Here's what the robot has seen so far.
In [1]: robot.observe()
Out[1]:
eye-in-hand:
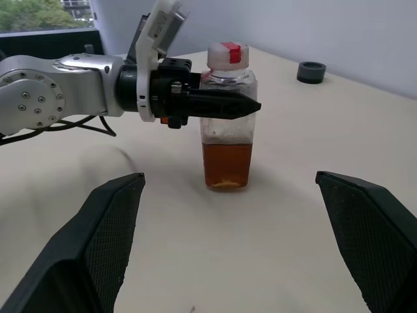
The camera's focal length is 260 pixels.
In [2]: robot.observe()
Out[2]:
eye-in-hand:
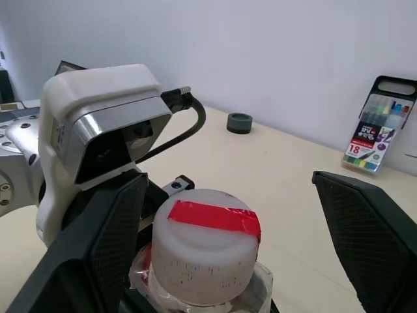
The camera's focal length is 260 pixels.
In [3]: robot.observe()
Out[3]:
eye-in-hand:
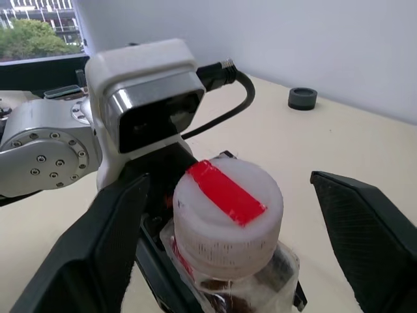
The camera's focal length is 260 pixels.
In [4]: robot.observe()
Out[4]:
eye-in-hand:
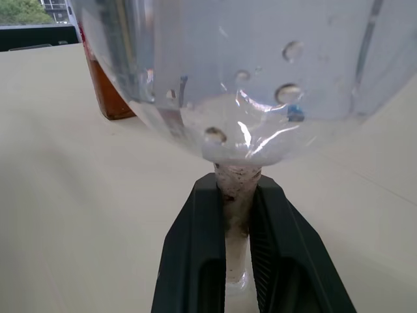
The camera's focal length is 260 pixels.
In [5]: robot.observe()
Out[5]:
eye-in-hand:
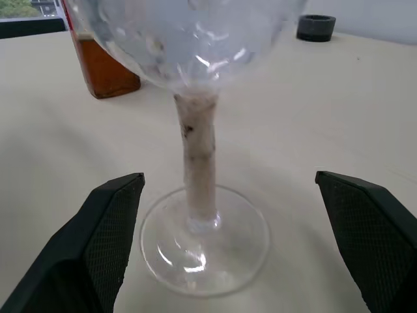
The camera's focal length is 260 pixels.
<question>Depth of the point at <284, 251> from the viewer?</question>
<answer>The distance between the lens and the point at <284, 251> is 13.2 centimetres.</answer>
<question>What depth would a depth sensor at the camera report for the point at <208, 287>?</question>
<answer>The point at <208, 287> has a depth from the camera of 12.1 centimetres.</answer>
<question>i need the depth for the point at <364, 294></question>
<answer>Seen from the camera, the point at <364, 294> lies at a depth of 7.2 centimetres.</answer>
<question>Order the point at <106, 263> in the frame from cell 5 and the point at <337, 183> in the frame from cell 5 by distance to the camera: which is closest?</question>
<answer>Looking at the point at <106, 263> in the frame from cell 5 and the point at <337, 183> in the frame from cell 5, the camera sits closer to the point at <106, 263> in the frame from cell 5.</answer>
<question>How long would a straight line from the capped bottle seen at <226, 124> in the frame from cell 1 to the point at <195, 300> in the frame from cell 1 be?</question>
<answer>Measured point to point, the capped bottle seen at <226, 124> in the frame from cell 1 and the point at <195, 300> in the frame from cell 1 are 15.9 centimetres apart.</answer>
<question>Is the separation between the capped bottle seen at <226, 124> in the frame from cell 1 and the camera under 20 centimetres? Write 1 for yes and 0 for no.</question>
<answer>0</answer>
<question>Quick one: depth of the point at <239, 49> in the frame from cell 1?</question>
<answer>The distance from the camera to the point at <239, 49> in the frame from cell 1 comes out to 22.9 centimetres.</answer>
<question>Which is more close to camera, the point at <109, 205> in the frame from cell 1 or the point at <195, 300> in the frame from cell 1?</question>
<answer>Of the two, the point at <109, 205> in the frame from cell 1 and the point at <195, 300> in the frame from cell 1, the one nearest the camera is the point at <109, 205> in the frame from cell 1.</answer>
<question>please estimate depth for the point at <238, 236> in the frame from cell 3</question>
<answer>Looking through the camera, the point at <238, 236> in the frame from cell 3 is about 7.9 centimetres away.</answer>
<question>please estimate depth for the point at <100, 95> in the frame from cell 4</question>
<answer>From the lens, the point at <100, 95> in the frame from cell 4 is about 24.6 centimetres away.</answer>
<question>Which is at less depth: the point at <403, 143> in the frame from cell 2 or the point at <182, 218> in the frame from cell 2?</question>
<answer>Of the point at <403, 143> in the frame from cell 2 and the point at <182, 218> in the frame from cell 2, the one in front from the camera's view is the point at <182, 218> in the frame from cell 2.</answer>
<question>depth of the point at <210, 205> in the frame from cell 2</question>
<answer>Measured from the camera, the point at <210, 205> in the frame from cell 2 is 10.3 centimetres away.</answer>
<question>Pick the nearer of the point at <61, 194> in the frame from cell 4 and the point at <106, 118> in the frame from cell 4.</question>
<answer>Between the point at <61, 194> in the frame from cell 4 and the point at <106, 118> in the frame from cell 4, the one closer to the camera is the point at <61, 194> in the frame from cell 4.</answer>
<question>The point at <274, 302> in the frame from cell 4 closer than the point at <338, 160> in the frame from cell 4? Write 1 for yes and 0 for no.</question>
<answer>1</answer>
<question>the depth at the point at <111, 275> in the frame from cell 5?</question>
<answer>The estimated depth of the point at <111, 275> in the frame from cell 5 from the camera is 6.7 centimetres.</answer>
